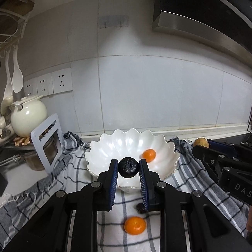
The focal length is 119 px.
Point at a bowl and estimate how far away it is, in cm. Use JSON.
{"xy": [168, 153], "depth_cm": 38.0}
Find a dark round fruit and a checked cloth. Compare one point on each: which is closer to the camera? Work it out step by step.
Dark round fruit: pixel (128, 170), depth ≈ 11.4 cm
Checked cloth: pixel (39, 193), depth ≈ 24.8 cm
Compare the depths: 11.4 < 24.8
Answer: dark round fruit
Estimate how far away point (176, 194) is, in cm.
6.6
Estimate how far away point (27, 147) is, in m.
0.270
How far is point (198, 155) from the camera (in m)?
0.137
